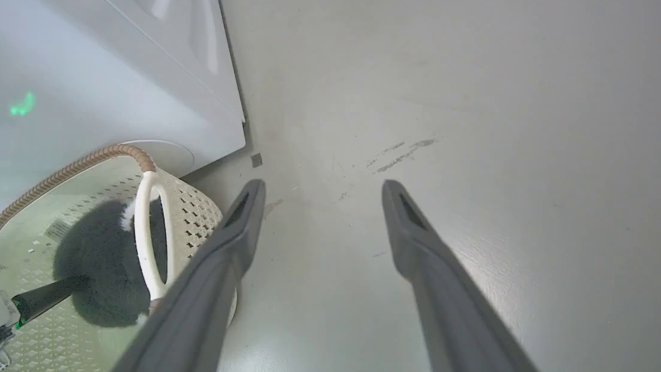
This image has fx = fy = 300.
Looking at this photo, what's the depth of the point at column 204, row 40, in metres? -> Estimated at 0.401 m.
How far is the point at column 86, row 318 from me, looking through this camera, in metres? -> The depth is 0.396 m.
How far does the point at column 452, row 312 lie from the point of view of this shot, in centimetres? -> The point at column 452, row 312 sits about 6.6 cm away.
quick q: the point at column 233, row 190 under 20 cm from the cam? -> No
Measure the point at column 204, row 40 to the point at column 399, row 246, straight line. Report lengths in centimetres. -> 43.6 cm or so.
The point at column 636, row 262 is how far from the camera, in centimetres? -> Approximately 27.1 cm.
